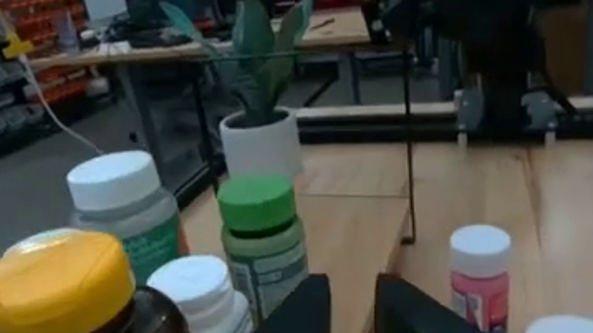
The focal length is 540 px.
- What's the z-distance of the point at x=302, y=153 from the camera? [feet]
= 2.5
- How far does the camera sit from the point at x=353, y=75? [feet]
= 10.1
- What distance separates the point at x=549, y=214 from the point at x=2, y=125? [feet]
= 13.7
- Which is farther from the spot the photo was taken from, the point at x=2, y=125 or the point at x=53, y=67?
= point at x=2, y=125
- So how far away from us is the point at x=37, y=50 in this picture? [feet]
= 9.8
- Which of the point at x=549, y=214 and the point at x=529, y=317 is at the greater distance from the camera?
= point at x=549, y=214
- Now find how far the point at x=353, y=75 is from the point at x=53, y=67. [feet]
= 5.1
